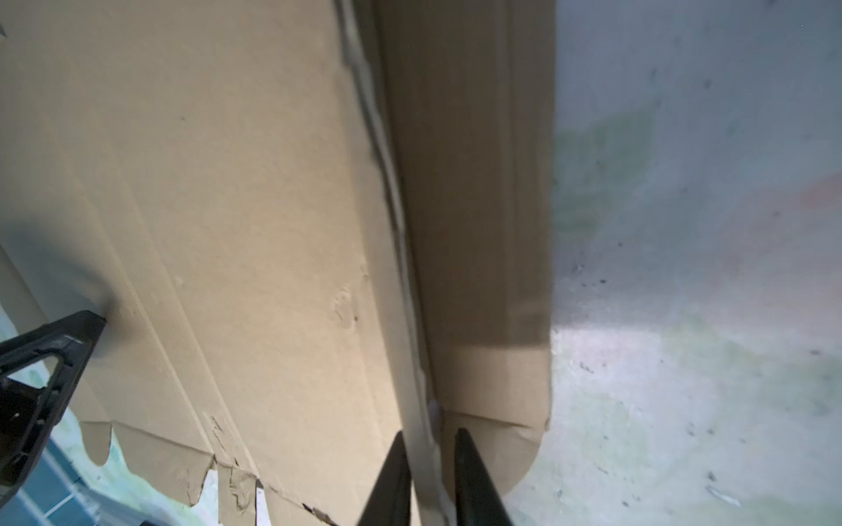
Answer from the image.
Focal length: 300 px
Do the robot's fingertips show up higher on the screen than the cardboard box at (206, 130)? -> No
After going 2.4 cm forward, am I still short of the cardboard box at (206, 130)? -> Yes
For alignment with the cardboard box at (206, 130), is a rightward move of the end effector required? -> No
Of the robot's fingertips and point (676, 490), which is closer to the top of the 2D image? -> The robot's fingertips
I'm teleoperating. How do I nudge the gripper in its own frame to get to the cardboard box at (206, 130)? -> 8.0 cm left / 8.3 cm up / 5.9 cm forward
